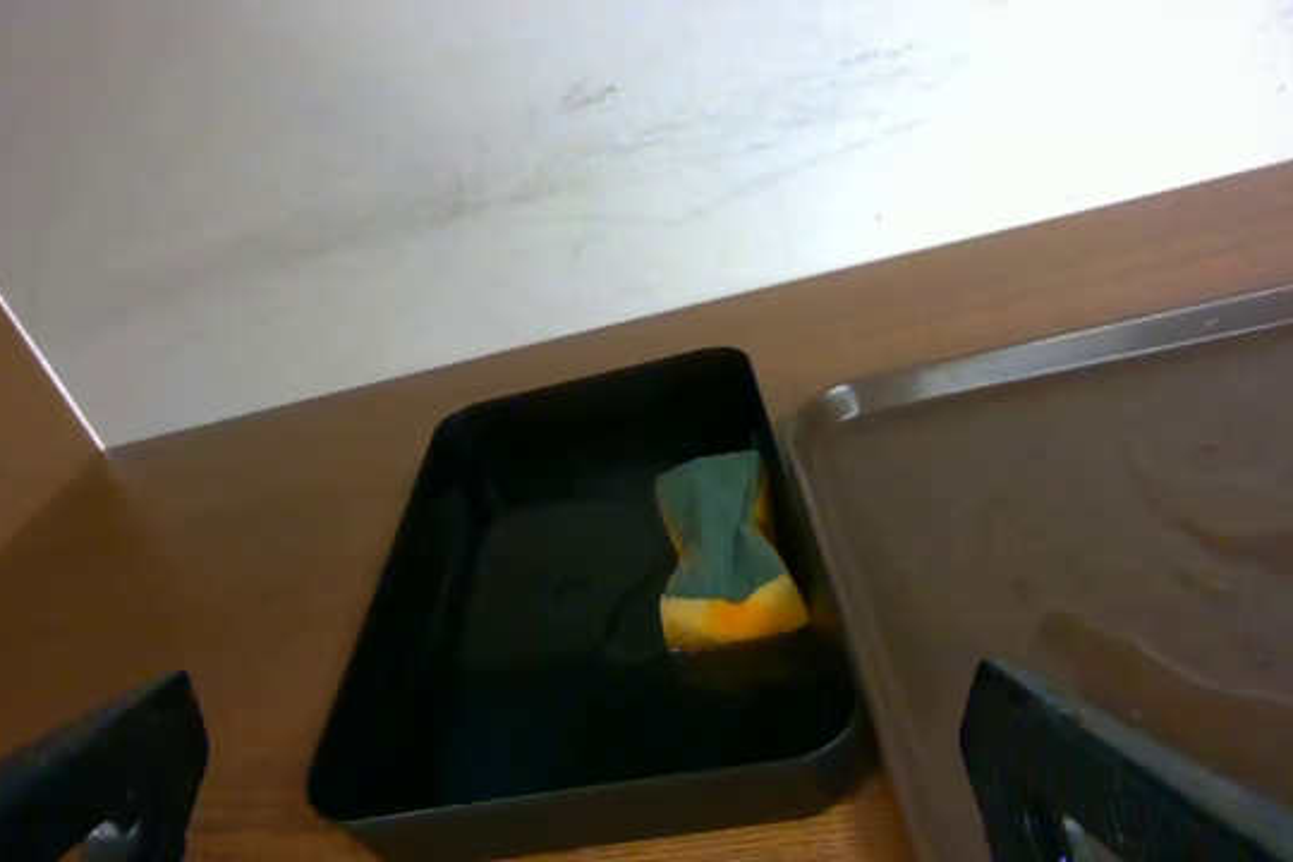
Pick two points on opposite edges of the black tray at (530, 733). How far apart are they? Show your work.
True size ≈ 18.9 cm
Edge pixels: (361, 636), (821, 574)
Size in pixels = √((821 − 361)² + (636 − 574)²) = 464 px
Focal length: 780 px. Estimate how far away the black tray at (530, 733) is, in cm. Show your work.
Depth = focal length × true size ÷ size in pixels = 780 × 18.9 ÷ 464 = 31.8 cm
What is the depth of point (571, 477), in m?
0.45
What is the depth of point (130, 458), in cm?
68.0
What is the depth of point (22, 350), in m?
0.66
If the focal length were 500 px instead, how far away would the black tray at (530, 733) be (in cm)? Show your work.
Depth = focal length × true size ÷ size in pixels = 500 × 18.9 ÷ 464 = 20.4 cm
